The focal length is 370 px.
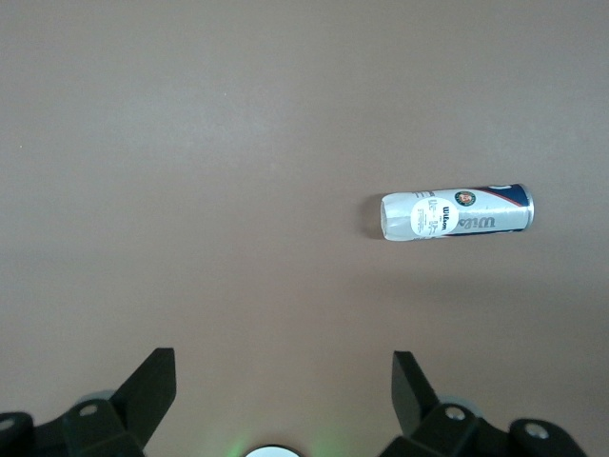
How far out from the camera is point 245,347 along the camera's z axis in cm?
67.6

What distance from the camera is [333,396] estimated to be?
68.2 centimetres

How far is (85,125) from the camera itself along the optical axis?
2.034 feet

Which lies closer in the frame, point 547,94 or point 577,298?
point 547,94

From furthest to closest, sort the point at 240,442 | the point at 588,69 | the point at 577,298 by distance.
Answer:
the point at 240,442
the point at 577,298
the point at 588,69

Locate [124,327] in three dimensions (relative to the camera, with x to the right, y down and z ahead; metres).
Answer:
(-0.341, 0.176, 0.682)

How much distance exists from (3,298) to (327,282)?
1.991ft

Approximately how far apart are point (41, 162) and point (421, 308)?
70.9 cm

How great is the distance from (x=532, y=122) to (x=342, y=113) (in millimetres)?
303

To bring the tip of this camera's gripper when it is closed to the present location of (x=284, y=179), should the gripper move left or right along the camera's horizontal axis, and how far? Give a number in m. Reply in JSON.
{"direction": "left", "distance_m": 0.027}

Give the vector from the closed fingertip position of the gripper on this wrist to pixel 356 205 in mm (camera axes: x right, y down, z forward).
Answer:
(92, -108, 456)

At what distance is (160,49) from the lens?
592mm

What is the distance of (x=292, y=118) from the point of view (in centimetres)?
60.1

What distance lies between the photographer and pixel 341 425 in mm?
692

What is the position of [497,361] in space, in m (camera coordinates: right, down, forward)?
(0.339, 0.230, 0.654)

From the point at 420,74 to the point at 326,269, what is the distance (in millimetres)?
351

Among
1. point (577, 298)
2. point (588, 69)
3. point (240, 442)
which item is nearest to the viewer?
point (588, 69)

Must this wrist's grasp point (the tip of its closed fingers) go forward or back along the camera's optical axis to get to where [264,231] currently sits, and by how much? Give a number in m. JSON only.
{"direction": "forward", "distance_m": 0.473}

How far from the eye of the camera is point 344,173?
613mm

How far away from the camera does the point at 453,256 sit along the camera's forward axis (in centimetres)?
62.6

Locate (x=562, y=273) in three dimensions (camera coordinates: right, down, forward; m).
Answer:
(0.434, 0.070, 0.622)

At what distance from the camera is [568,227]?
23.92 inches

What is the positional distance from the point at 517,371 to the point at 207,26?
0.790m

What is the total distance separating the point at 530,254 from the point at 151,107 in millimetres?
682

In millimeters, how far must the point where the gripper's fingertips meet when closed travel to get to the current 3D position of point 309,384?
561

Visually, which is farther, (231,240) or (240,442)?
(240,442)

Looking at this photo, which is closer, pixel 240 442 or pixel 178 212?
pixel 178 212
